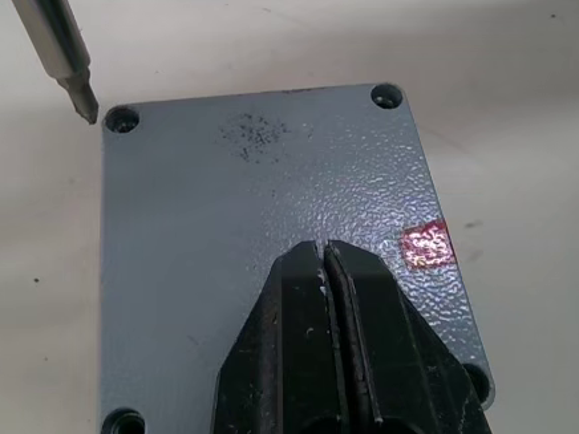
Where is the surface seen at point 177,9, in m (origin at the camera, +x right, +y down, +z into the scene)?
(-0.045, -0.083, 0.207)

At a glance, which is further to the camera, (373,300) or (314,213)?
(314,213)

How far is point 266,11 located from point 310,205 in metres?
0.13

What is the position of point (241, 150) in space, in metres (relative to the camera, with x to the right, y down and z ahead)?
(-0.011, -0.015, 0.116)

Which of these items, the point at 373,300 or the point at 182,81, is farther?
the point at 182,81

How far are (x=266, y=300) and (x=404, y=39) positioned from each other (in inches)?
6.24

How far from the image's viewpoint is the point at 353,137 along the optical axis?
0.394ft

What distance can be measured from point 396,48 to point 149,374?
0.16m

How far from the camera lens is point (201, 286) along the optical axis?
10.1 centimetres

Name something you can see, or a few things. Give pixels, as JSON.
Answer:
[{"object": "shallow square grey plastic lid", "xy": [264, 258]}]

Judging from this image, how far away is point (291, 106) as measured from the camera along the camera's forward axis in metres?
0.12

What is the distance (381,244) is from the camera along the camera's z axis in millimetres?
108

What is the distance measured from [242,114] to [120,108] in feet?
0.09

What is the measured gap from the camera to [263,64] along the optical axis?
7.72 inches

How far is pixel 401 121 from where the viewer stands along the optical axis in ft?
0.40

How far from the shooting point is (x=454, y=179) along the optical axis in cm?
17.7

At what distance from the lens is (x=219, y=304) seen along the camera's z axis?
10.0 centimetres

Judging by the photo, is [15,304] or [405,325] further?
[15,304]
